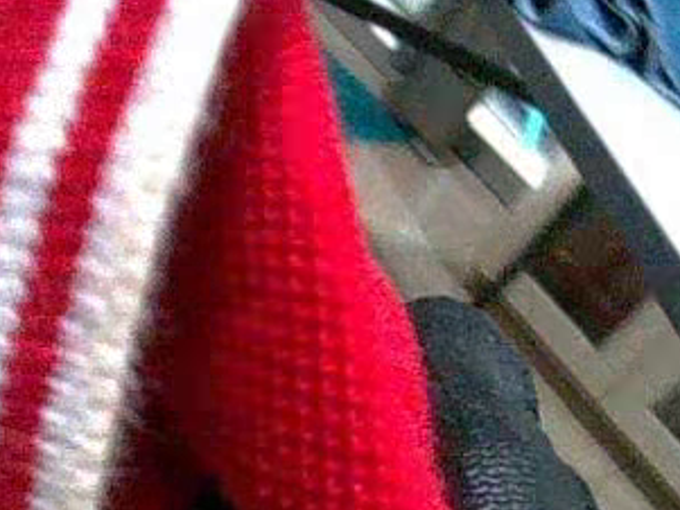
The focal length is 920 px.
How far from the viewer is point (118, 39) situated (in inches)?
2.17

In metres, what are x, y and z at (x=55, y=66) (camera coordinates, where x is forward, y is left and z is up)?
(0.055, 0.018, 0.012)

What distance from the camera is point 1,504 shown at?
5.9cm

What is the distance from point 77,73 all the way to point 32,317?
16 millimetres

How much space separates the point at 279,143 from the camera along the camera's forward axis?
5.5 centimetres

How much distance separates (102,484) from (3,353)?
1.1cm

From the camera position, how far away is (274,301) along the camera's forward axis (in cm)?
5.4

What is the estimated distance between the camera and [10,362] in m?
0.06

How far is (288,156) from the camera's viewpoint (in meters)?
0.06

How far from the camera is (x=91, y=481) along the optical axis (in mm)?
59

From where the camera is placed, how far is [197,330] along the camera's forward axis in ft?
0.19

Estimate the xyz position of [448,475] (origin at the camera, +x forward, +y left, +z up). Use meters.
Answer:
(0.065, -0.008, -0.016)

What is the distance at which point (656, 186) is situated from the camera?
42.3 cm

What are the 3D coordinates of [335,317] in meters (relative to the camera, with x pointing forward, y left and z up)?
(0.054, 0.000, -0.004)

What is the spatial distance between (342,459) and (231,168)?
1.9cm
